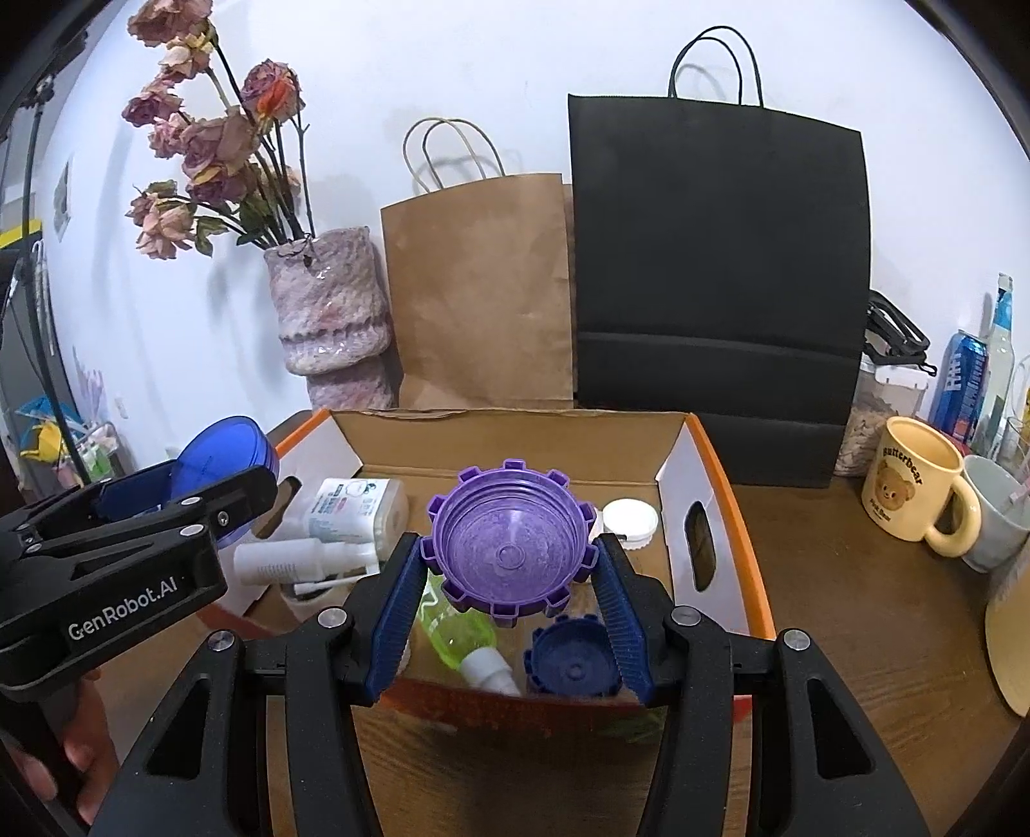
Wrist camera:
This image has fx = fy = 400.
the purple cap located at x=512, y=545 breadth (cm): 5.1
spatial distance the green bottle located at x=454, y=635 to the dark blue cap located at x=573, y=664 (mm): 65
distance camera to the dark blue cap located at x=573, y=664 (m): 0.183
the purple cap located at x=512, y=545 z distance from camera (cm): 12.1
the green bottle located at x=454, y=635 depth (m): 0.180
